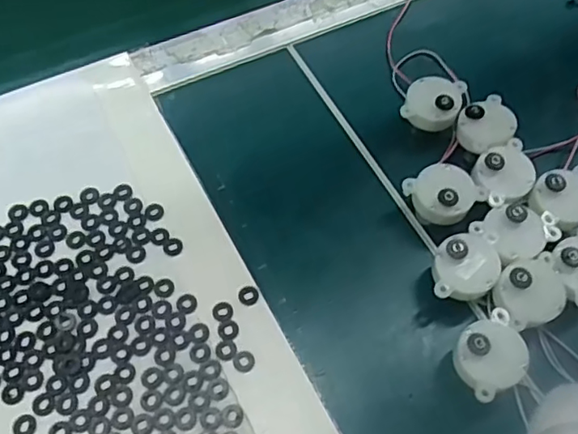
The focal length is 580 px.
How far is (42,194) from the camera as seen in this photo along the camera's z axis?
0.33 m

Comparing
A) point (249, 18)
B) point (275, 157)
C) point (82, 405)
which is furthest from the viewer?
point (249, 18)

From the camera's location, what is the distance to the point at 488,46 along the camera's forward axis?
391 mm

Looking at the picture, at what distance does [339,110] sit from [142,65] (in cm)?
13.2

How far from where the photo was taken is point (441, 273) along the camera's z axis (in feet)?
0.95

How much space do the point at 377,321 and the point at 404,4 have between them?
0.23m

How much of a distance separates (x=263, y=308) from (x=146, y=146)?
12.5cm

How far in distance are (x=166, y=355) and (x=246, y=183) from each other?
0.356ft

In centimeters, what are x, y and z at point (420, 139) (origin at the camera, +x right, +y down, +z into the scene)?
(8.1, -4.8, 35.9)

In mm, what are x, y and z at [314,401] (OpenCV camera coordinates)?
(12, 89, 282)

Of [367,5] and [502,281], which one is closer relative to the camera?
[502,281]

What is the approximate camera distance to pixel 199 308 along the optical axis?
0.30m

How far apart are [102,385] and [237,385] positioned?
0.07 meters

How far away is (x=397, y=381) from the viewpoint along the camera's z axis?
0.940ft

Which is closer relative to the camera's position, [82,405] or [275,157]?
[82,405]

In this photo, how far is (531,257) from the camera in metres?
0.29

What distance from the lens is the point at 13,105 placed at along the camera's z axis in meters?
0.37

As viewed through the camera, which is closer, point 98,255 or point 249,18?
point 98,255

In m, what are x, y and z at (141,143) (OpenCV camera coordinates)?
(-0.089, -0.044, 0.351)

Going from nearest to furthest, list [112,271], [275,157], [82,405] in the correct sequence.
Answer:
[82,405]
[112,271]
[275,157]

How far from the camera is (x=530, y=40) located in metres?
0.40

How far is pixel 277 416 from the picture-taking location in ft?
0.91

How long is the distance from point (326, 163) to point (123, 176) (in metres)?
0.12
